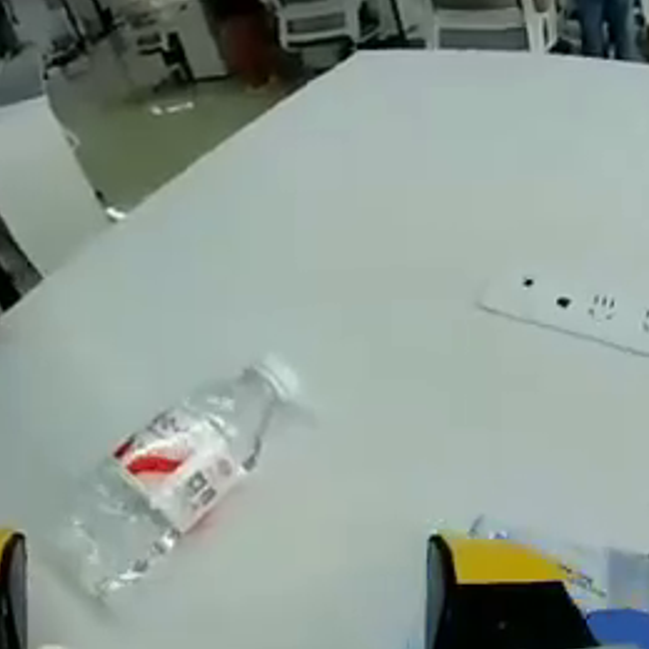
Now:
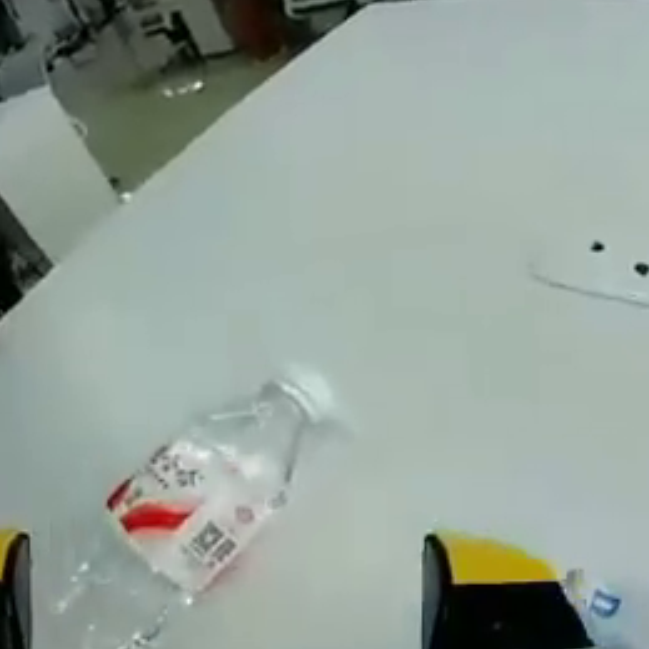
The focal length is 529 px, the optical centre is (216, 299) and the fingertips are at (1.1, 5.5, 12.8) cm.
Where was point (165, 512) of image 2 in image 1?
[163, 459]
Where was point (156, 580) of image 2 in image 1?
[152, 514]
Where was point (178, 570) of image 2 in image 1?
[171, 508]
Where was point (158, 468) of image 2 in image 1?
[158, 427]
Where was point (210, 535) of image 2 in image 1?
[198, 481]
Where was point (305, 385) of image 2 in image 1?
[278, 373]
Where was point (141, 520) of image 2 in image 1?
[142, 465]
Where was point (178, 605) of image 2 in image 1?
[163, 545]
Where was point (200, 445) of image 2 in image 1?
[192, 412]
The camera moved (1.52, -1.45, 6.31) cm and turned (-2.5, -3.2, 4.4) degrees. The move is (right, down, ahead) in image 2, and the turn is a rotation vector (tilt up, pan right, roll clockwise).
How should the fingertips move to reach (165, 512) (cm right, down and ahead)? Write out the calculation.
In image 1: (163, 459)
Lens distortion: too large to triangulate
Depth ≈ 20.2 cm
Right of the camera ≈ -2.0 cm
Down from the camera ≈ 8.7 cm
From the fingertips = (right, down, depth) - fingertips = (-2.0, 8.7, 20.2) - (1.1, 5.5, 12.8) = (-3.1, 3.2, 7.4) cm
Between the fingers? no
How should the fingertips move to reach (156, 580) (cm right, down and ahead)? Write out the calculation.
In image 1: (152, 514)
Lens distortion: too large to triangulate
Depth ≈ 19.3 cm
Right of the camera ≈ -2.5 cm
Down from the camera ≈ 11.5 cm
From the fingertips = (right, down, depth) - fingertips = (-2.5, 11.5, 19.3) - (1.1, 5.5, 12.8) = (-3.6, 6.0, 6.5) cm
Between the fingers? no
